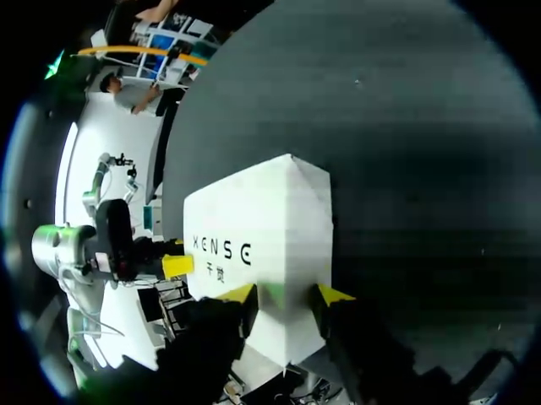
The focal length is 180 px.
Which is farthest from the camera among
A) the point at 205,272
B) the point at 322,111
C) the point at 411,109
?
the point at 205,272

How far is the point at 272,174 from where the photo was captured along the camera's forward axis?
0.351ft

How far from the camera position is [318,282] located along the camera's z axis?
0.374ft

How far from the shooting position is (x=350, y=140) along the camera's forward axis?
4.46 inches

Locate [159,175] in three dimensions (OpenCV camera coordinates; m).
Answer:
(-0.877, -0.293, 1.014)

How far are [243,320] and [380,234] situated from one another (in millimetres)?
95

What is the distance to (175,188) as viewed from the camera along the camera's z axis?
45.1 cm

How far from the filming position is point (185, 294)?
215.8cm

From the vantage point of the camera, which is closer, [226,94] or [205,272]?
[205,272]

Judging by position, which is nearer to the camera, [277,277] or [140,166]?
[277,277]

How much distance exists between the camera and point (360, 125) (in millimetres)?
107

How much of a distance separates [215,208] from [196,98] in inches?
17.80

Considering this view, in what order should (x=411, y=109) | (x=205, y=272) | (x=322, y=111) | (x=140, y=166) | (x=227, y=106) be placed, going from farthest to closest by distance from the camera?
(x=140, y=166), (x=227, y=106), (x=205, y=272), (x=322, y=111), (x=411, y=109)

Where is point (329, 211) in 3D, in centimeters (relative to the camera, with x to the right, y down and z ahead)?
(3.3, -0.3, 12.2)

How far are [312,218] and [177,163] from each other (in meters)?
0.511

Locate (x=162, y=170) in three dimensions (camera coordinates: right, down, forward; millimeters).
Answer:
(-860, -332, 1028)

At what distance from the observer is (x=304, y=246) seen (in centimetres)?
10.7

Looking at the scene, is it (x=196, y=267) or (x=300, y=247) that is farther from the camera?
(x=196, y=267)

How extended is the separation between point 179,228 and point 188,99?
0.460m

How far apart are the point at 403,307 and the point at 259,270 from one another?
0.335ft

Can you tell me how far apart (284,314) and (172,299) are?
2.575 m

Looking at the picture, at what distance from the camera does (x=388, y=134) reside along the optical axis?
0.307ft

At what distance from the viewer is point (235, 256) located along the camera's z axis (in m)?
0.134
